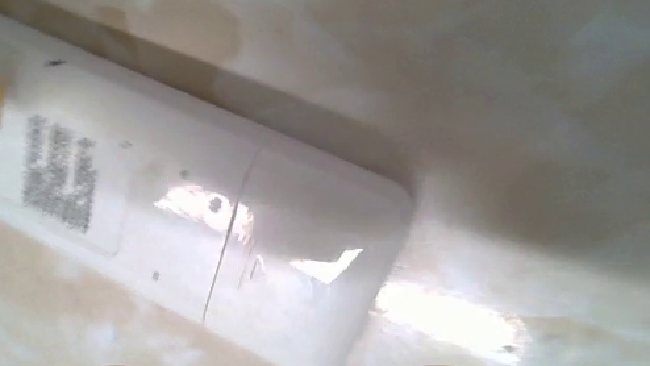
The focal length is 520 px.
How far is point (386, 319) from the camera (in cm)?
13.3
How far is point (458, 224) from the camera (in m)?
0.119
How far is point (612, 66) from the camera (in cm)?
9.9
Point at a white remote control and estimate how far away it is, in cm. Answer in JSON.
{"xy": [195, 231], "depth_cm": 11.9}
